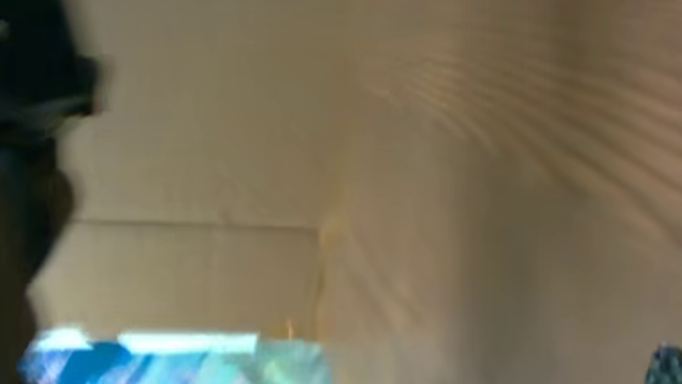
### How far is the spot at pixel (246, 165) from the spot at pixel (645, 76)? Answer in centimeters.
69.4 cm

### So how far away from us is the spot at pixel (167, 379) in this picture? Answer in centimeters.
101.4 cm

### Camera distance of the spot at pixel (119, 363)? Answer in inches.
38.9 in

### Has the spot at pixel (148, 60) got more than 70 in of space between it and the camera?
No

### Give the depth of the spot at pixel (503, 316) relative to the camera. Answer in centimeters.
40.6 cm

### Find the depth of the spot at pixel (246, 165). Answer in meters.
0.916 m

